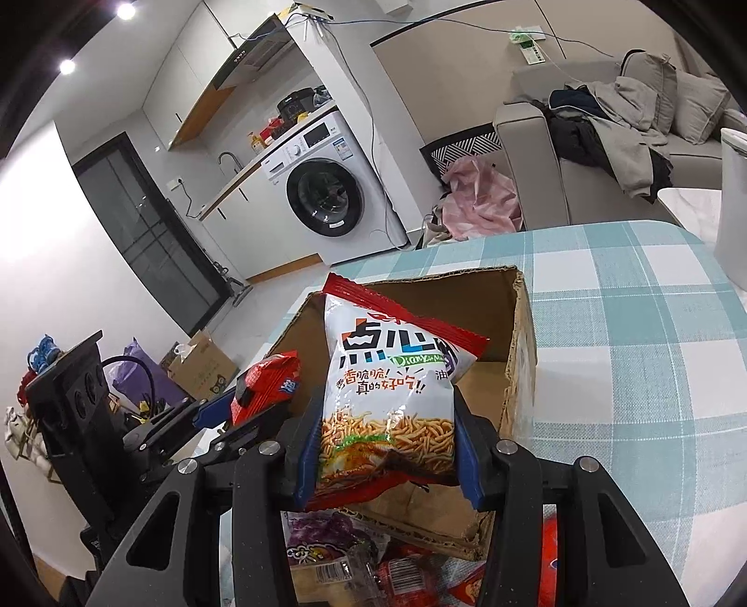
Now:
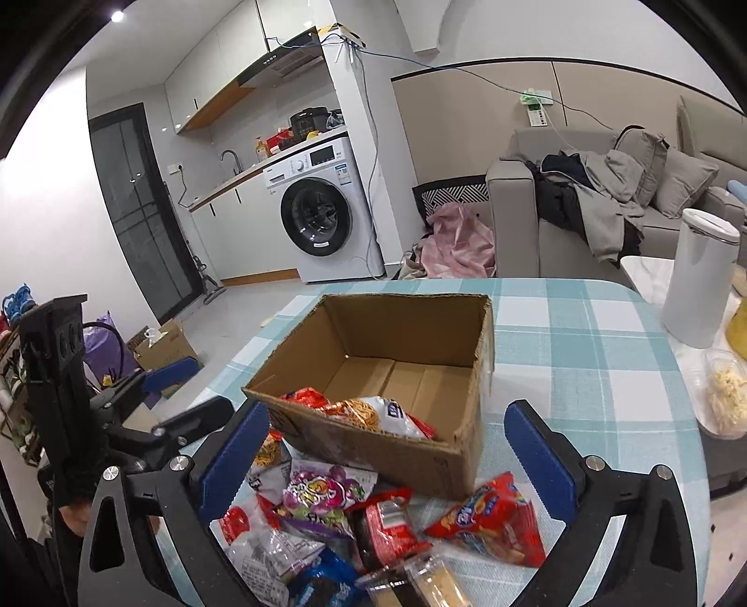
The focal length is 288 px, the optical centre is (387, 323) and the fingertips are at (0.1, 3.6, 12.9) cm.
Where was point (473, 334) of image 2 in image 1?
[505, 323]
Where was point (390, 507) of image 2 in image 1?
[404, 569]
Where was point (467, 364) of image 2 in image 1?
[501, 360]
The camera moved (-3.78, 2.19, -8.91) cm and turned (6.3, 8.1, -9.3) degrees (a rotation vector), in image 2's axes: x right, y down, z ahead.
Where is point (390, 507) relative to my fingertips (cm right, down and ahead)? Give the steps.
Same point in image 1: (404, 569)
Lens distortion: too large to triangulate
Estimated depth ≈ 21.4 cm
Right of the camera ≈ 0.3 cm
Down from the camera ≈ 16.1 cm
Offset = (right, down, depth) - fingertips = (0.3, 16.1, 21.4) - (0.1, 3.6, 12.9) = (0.2, 12.5, 8.5) cm
Between the fingers? no
